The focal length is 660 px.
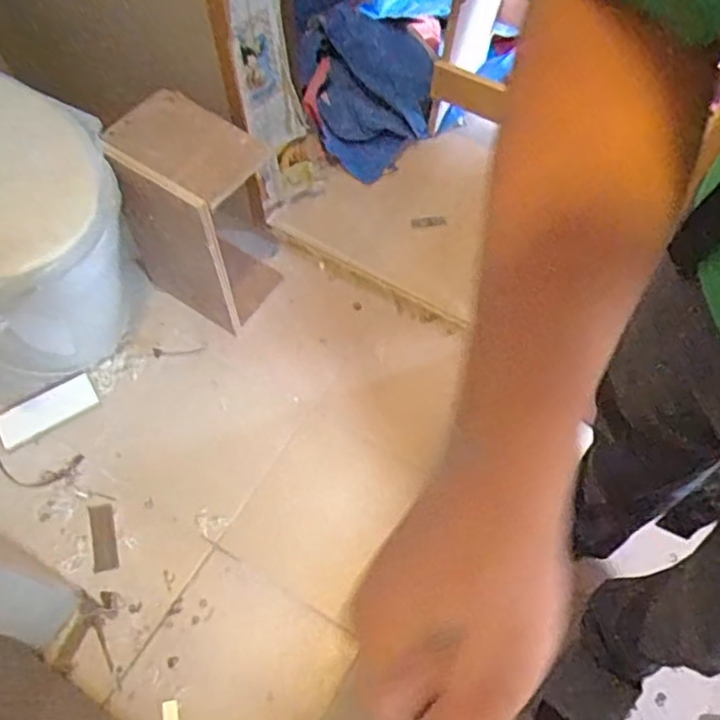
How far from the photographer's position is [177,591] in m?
1.111

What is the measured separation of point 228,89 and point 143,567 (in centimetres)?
82.4

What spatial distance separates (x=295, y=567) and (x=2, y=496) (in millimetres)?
548

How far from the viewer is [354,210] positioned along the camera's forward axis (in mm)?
1464

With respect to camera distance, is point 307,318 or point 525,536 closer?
point 525,536

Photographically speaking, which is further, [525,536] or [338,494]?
[338,494]

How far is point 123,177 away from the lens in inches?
41.20

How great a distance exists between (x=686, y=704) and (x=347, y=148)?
4.167 ft

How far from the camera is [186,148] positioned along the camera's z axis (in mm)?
1029

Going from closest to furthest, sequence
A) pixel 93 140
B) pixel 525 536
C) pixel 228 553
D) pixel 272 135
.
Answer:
pixel 525 536, pixel 93 140, pixel 228 553, pixel 272 135

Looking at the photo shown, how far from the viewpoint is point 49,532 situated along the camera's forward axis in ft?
3.799

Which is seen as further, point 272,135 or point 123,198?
point 272,135

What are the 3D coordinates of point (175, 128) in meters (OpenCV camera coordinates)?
(-0.301, -0.376, 1.069)

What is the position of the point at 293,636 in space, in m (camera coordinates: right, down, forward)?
(-0.109, 0.455, 1.085)

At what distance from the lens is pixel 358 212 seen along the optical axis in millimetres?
1469

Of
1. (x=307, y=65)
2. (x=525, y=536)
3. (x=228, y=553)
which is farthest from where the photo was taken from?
(x=307, y=65)

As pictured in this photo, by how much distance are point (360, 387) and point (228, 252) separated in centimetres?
37.7

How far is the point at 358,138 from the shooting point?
156.1 cm

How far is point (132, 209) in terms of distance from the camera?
3.701 ft

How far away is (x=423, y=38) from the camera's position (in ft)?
5.588

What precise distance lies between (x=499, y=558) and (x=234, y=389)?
3.534ft

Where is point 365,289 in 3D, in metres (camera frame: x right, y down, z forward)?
(0.012, -0.147, 1.367)

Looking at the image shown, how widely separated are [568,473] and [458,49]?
134.3 centimetres
